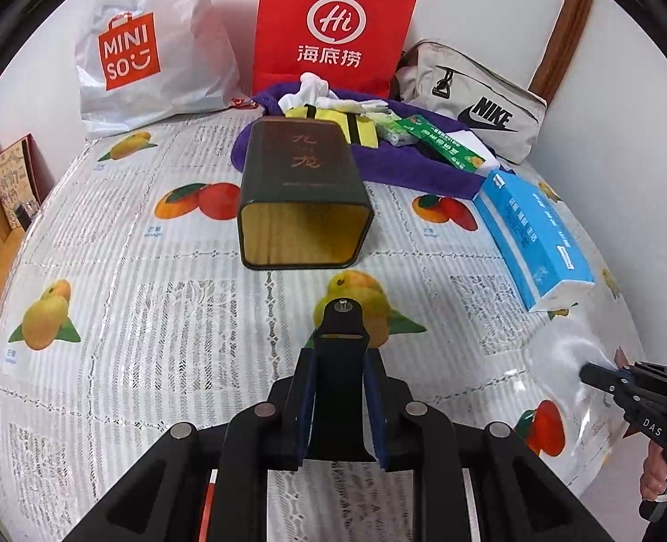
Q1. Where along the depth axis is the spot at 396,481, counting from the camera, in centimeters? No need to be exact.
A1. 12

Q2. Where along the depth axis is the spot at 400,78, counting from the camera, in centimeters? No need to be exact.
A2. 41

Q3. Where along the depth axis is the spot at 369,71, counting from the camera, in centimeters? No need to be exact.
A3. 35

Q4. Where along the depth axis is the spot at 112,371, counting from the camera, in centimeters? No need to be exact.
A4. 12

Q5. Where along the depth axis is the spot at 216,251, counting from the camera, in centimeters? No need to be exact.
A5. 19

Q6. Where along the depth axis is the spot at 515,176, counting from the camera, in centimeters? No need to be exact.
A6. 26

